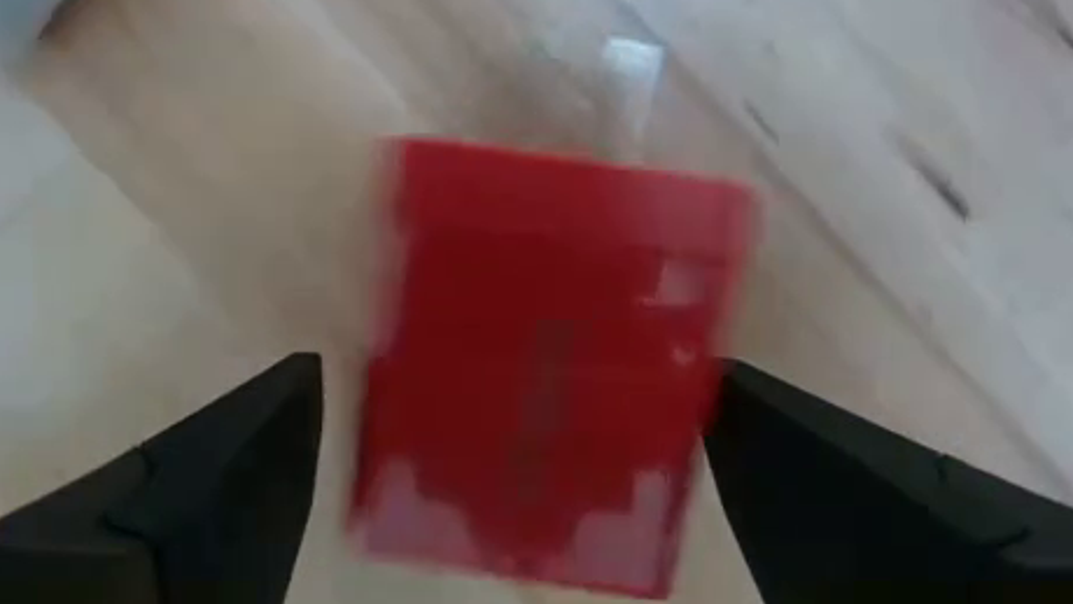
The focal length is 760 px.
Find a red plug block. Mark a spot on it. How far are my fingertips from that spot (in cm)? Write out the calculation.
Where the fingertips would meet: at (519, 388), depth ~ 10.9 cm
Red plug block: at (544, 371), depth ~ 8.9 cm
Forward = object depth - fingertip depth = 8.9 - 10.9 = -2.0 cm
Right of the fingertips ~ 0.1 cm
Down from the fingertips ~ -0.5 cm
Total distance = sqrt(forward**2 + right**2 + down**2) = sqrt((-2.0)**2 + 0.1**2 + (-0.5)**2) = 2.1 cm
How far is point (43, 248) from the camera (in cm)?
11.8
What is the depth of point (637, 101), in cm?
10.8
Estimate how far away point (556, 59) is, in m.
0.108
